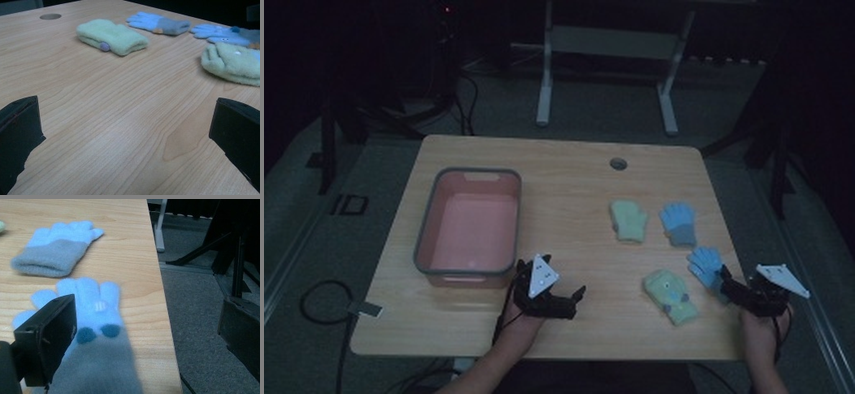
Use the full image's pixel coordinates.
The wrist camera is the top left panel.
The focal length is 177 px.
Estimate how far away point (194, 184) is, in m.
0.124
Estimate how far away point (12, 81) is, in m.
0.215
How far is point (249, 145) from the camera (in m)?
0.070
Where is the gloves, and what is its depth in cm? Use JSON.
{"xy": [111, 36], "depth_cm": 27.6}
